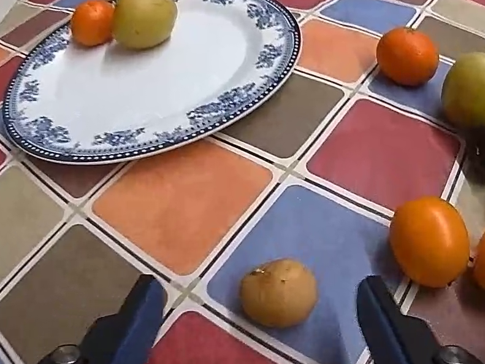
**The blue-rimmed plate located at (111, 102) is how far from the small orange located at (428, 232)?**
Close to 19.5 centimeters.

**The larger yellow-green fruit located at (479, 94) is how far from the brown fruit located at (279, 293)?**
Close to 14.4 centimeters.

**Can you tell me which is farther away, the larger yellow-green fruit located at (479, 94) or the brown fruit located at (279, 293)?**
That's the larger yellow-green fruit.

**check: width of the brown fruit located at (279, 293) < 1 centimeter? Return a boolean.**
False

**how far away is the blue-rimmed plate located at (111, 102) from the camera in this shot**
The camera is 22.2 centimeters from the blue-rimmed plate located at (111, 102).

